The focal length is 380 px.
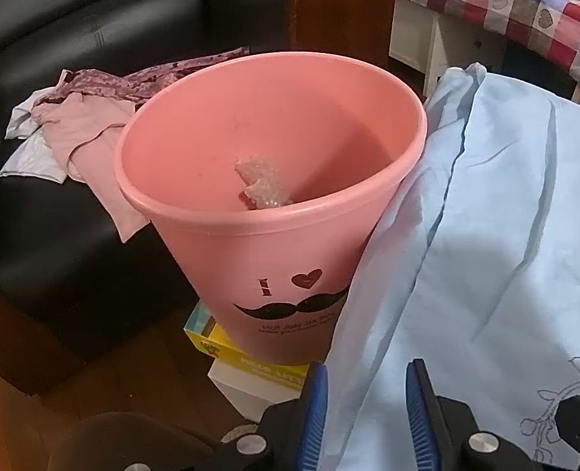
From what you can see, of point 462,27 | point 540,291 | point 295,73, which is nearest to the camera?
point 540,291

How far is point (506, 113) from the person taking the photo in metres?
0.30

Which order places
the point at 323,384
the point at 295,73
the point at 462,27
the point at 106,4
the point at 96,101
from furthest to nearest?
the point at 462,27 > the point at 106,4 > the point at 96,101 > the point at 295,73 > the point at 323,384

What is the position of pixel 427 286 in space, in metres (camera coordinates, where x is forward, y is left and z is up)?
(0.186, -0.070, -0.026)

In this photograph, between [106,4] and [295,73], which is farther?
[106,4]

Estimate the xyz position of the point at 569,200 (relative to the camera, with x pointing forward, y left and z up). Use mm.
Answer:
(233, -207, 33)

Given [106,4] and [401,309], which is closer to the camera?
[401,309]

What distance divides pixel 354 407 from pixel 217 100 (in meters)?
0.30

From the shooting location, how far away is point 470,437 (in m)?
0.07

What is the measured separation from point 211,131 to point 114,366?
1.914ft

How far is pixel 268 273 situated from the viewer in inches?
9.37

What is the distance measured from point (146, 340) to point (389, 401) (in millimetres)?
705

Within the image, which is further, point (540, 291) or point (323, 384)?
point (540, 291)

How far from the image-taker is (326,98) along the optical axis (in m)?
0.35

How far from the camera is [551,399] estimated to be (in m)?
0.14

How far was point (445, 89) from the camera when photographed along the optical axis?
342 mm

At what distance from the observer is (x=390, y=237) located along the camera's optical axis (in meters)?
0.22

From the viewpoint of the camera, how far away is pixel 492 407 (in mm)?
148

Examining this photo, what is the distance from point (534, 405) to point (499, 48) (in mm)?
1592

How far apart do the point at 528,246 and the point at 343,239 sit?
11.8 centimetres

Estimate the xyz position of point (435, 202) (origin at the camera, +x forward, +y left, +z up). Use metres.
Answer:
(0.223, -0.088, 0.022)

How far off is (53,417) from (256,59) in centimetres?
78.3

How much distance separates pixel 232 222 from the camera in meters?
0.19
